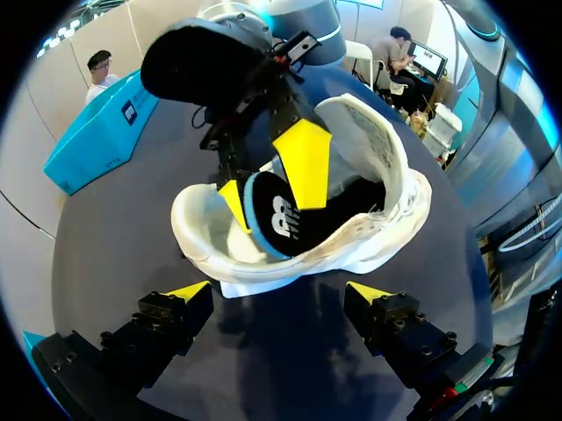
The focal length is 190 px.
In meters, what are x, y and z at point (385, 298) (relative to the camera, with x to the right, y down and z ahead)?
(0.050, 0.039, 0.070)

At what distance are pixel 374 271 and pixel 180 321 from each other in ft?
0.666

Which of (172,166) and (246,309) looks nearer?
(246,309)

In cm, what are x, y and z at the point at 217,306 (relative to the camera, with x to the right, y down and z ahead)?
(-6.8, 10.1, 17.9)

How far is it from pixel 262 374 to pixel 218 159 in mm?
301

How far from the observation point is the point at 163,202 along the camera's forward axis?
24.2 cm

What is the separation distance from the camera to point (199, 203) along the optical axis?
0.385 feet

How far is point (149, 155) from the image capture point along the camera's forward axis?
0.965 feet

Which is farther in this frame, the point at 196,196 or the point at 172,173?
the point at 172,173

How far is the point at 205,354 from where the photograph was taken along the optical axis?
151mm

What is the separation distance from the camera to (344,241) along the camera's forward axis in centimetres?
10.7

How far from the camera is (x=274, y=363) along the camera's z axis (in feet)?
0.491

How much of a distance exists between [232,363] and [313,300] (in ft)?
0.381

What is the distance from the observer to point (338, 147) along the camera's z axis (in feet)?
0.439

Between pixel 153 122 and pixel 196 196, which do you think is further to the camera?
pixel 153 122

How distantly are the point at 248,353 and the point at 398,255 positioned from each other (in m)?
0.212

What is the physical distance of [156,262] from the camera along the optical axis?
20.0 cm

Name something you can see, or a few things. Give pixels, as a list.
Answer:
- insole [283,220]
